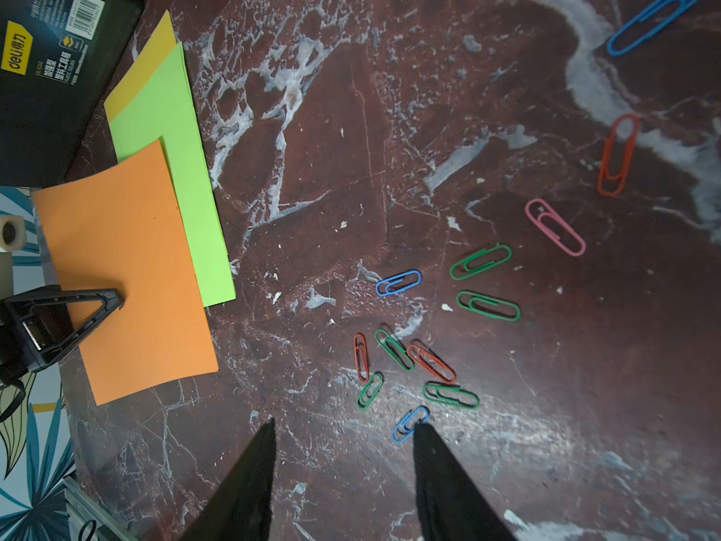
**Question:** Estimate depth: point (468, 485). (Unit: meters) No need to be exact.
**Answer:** about 0.07 meters

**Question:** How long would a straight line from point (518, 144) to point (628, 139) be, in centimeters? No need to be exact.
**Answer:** about 4 centimeters

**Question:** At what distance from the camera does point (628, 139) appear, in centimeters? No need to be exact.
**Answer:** about 12 centimeters

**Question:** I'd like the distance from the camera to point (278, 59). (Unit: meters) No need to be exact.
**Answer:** about 0.20 meters

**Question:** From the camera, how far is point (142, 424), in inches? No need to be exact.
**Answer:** about 15 inches

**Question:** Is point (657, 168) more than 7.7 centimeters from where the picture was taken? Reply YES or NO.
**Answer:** YES

